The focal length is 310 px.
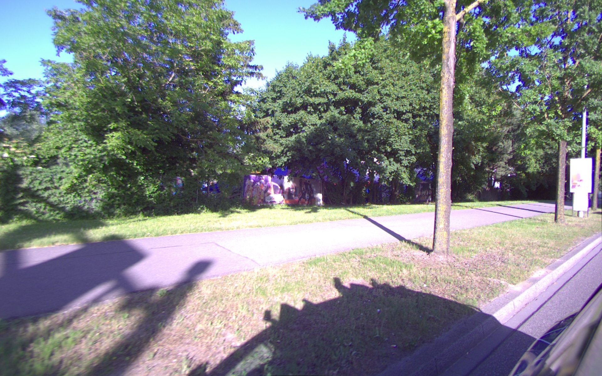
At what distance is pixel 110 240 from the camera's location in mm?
6111

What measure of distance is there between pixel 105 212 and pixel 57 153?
265 cm

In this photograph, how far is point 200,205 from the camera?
14.4 meters

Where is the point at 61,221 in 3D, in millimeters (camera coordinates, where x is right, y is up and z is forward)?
(-6934, -1058, 9155)

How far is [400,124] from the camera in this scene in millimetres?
18654

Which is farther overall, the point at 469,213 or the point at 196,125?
the point at 469,213

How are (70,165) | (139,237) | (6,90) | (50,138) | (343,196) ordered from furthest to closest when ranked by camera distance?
(343,196) → (6,90) → (50,138) → (70,165) → (139,237)

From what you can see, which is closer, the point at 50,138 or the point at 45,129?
the point at 50,138

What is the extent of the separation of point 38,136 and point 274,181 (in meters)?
11.6

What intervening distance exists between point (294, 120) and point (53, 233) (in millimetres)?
13743

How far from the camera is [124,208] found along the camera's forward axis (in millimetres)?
12227

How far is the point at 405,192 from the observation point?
91.7 ft

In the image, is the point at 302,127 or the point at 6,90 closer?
the point at 6,90

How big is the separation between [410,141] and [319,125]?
5832 millimetres

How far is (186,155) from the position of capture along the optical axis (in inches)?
558

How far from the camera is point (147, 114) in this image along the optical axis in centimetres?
1327

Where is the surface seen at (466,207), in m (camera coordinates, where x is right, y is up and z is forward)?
(9.26, -1.22, 17.04)

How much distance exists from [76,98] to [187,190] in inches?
212

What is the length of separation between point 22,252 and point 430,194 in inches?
1246

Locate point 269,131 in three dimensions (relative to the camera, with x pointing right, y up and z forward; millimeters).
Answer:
(-1752, 3248, 19680)

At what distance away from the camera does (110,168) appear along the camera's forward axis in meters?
11.7

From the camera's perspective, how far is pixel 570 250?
6.65 meters

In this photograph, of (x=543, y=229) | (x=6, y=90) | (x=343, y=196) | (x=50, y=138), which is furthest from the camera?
(x=343, y=196)
